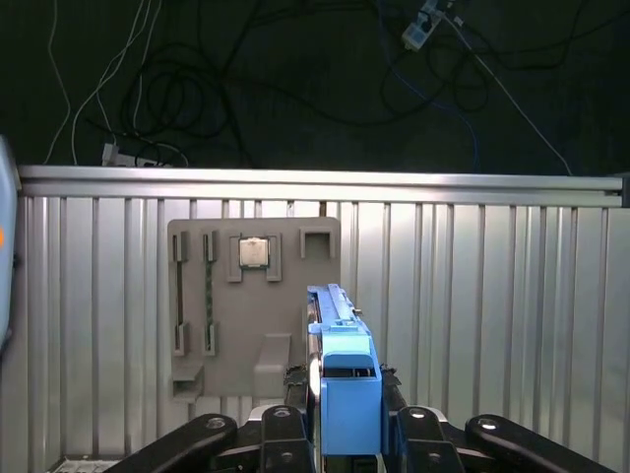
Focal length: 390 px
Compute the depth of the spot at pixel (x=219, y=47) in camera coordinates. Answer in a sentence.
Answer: Relative to the camera, the spot at pixel (x=219, y=47) sits at a depth of 128.5cm.
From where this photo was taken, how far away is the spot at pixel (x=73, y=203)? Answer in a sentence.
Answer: The estimated depth of the spot at pixel (x=73, y=203) from the camera is 47.4cm.
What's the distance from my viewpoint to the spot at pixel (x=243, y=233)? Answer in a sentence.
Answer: The distance between the camera and the spot at pixel (x=243, y=233) comes out to 46.5cm.
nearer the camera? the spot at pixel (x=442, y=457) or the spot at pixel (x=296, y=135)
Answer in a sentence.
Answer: When the spot at pixel (x=442, y=457) and the spot at pixel (x=296, y=135) are compared by distance to the camera, the closer is the spot at pixel (x=442, y=457).
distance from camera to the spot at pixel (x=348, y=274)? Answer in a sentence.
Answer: In camera coordinates, the spot at pixel (x=348, y=274) has a depth of 48.4cm.
